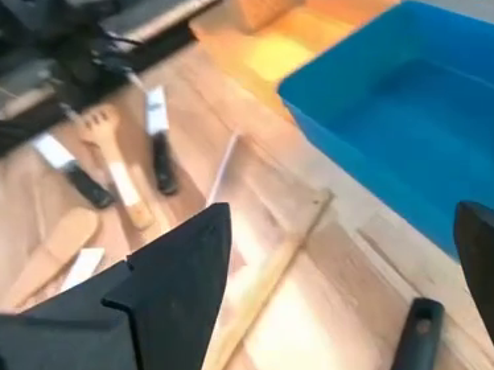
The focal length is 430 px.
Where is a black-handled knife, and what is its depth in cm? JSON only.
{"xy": [414, 361], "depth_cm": 25.7}
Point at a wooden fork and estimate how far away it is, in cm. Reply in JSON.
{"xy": [99, 122], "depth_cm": 61.4}
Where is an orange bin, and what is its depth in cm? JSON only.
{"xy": [267, 31], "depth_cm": 67.1}
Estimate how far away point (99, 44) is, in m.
0.673
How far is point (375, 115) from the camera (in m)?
0.455
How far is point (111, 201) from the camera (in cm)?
48.2
